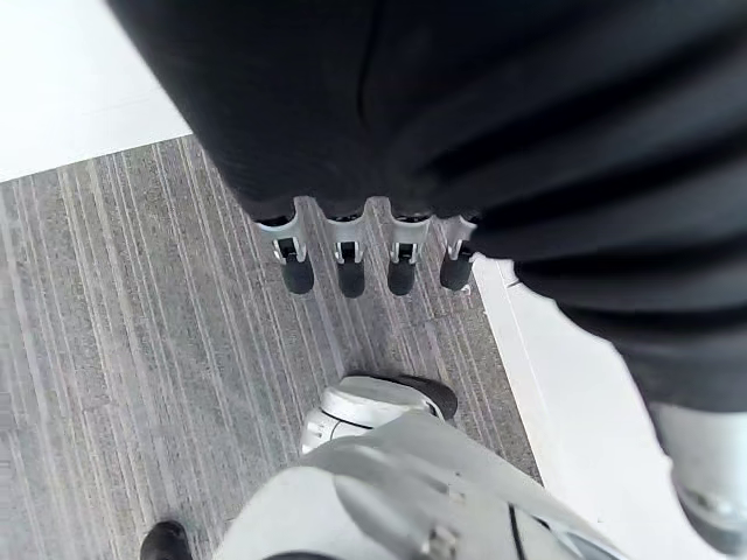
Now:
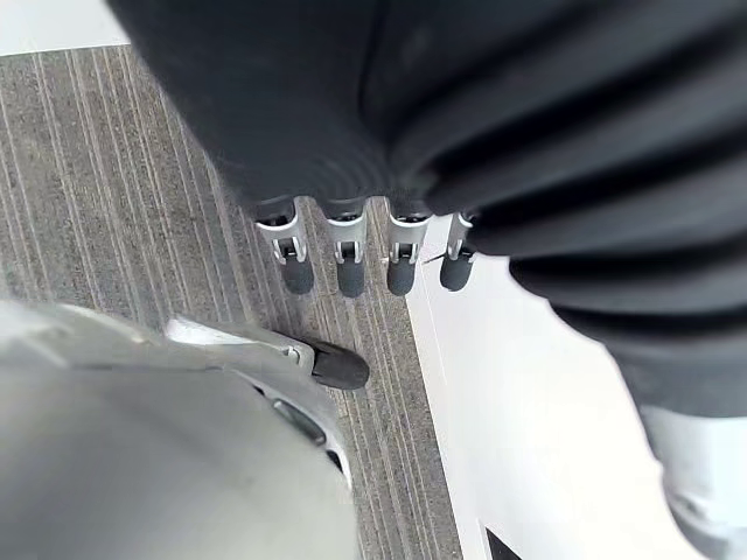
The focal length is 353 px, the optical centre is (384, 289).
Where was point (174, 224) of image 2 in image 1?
[268, 273]
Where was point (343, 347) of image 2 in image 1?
[428, 377]
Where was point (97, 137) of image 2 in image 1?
[204, 206]
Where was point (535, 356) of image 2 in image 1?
hidden
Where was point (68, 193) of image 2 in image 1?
[183, 255]
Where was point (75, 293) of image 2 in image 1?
[190, 340]
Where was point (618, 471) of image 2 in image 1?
out of view
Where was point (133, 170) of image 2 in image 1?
[234, 231]
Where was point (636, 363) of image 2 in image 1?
on the gripper
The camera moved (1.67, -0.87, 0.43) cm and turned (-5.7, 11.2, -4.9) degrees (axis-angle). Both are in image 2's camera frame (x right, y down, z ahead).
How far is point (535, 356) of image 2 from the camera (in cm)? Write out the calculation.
Match in image 1: hidden, so can't triangulate
Depth ≈ 30.9 cm
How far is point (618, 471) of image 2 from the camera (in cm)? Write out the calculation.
Match in image 1: out of view, so can't triangulate
Depth ≈ 24.8 cm
